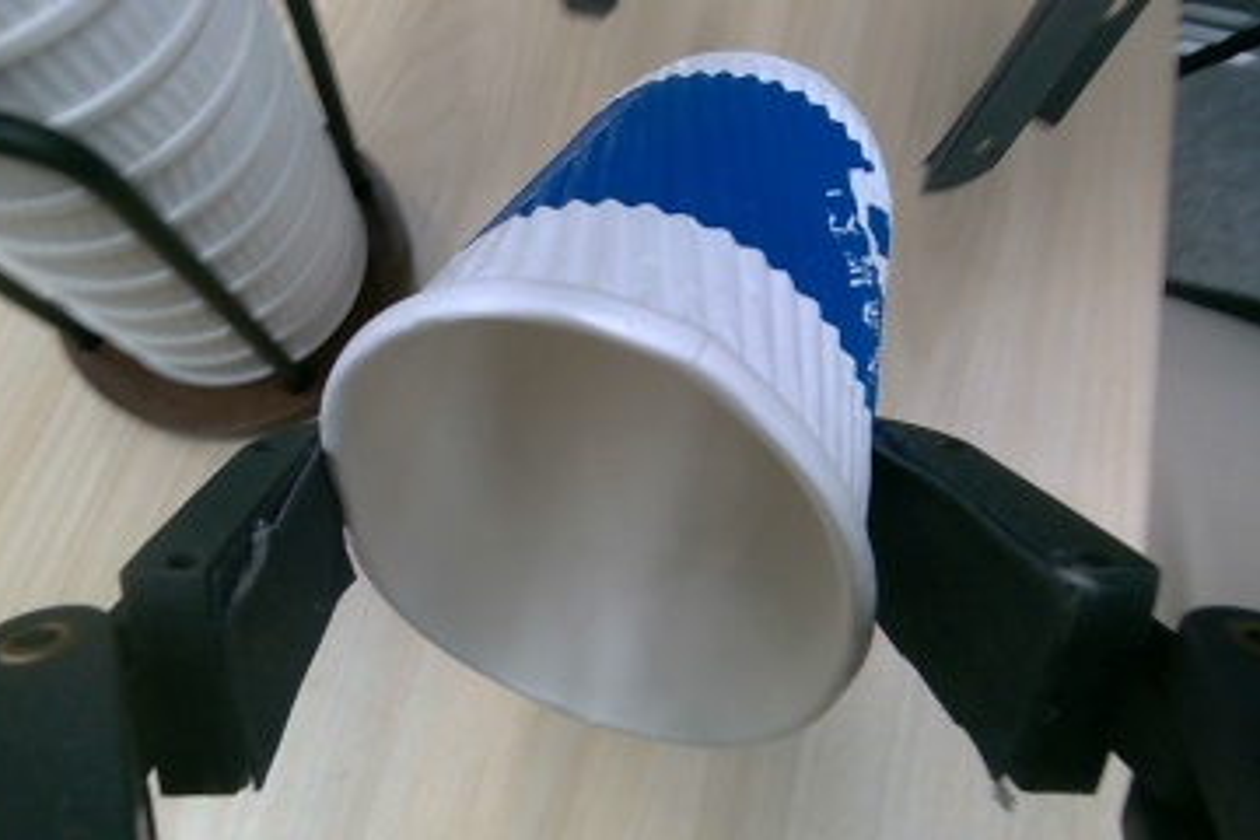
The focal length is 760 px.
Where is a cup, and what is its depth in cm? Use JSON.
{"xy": [593, 418], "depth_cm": 10.7}
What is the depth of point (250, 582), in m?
0.071
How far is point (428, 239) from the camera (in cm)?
24.1
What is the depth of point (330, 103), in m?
0.194
